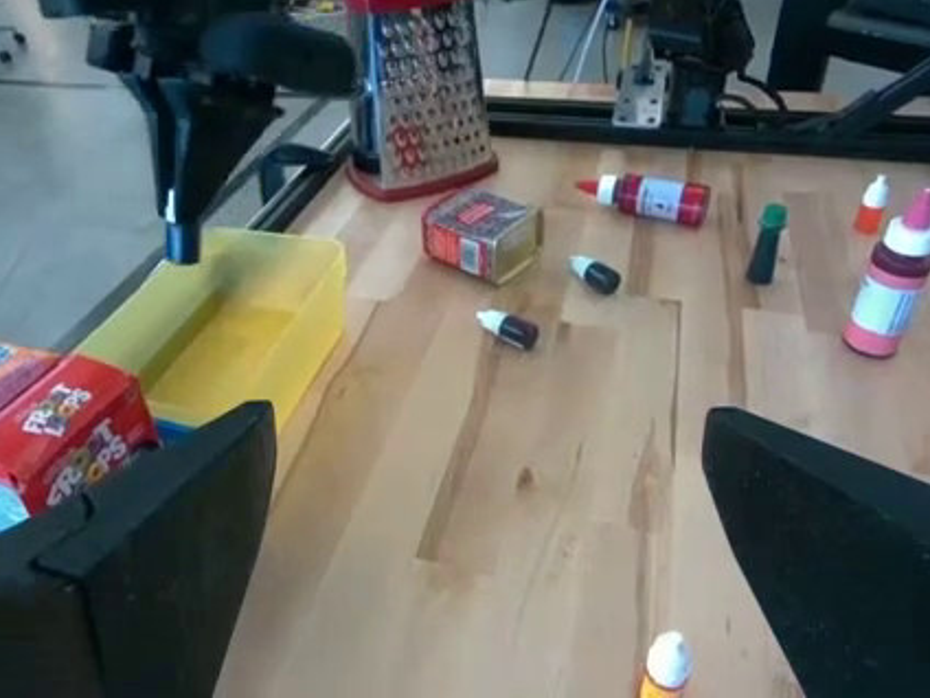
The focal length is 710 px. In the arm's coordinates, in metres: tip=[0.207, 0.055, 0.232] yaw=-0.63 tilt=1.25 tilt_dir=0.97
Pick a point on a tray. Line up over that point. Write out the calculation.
Tray: at (235, 314)
Where the gripper would land: below the image
Offset right in the image ~ -0.166 m
Offset up in the image ~ 0.319 m
Image right, in the arm's axes = (cos(yaw), sin(yaw)) = (cos(-0.63), sin(-0.63)) = (0.808, -0.589)
Image up, in the arm's axes = (-sin(yaw), cos(yaw)) = (0.589, 0.808)
Move = offset right * image right + offset up * image up = -0.166 * (0.808, -0.589) + 0.319 * (0.589, 0.808) = (0.054, 0.356) m
New position = tip + move = (0.207, 0.055) + (0.054, 0.356) = (0.261, 0.411) m
Distance to move = sqrt(0.054**2 + 0.356**2) = 0.360 m
Lined up already (within 0.02 m)? 0.360 >= 0.02, so no
